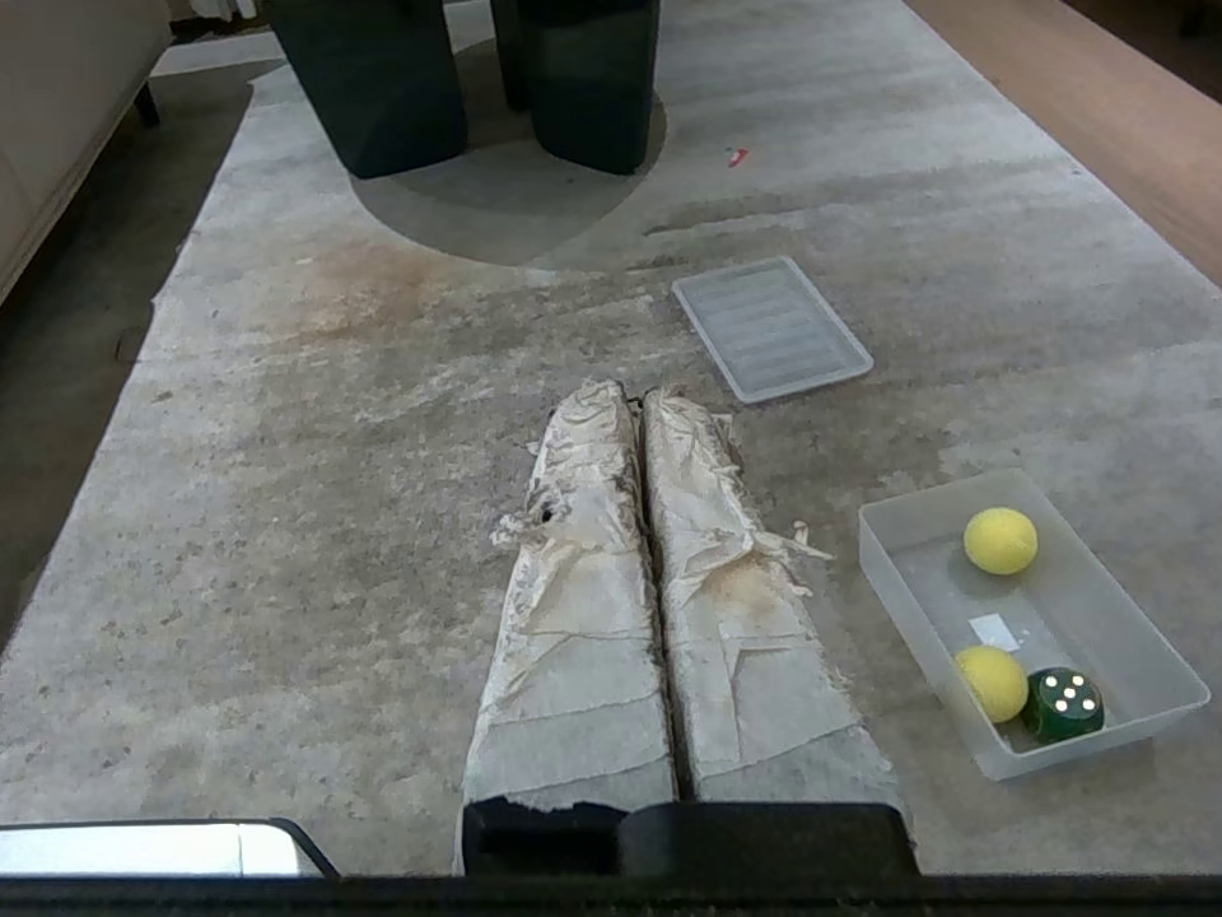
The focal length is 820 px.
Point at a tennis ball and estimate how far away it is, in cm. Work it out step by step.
Pixel: (998, 539)
Opposite edges: (1000, 507), (1000, 575)
Span in the image = 575 - 507 = 68 px
True span ≈ 6.6 cm
Depth = focal length * true span / span in the image = 820 * 6.6 / 68 = 79.6 cm
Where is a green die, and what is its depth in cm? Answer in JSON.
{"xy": [1060, 715], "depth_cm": 66.9}
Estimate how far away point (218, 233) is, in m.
1.472
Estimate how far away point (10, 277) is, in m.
1.166
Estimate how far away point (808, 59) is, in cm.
170.4
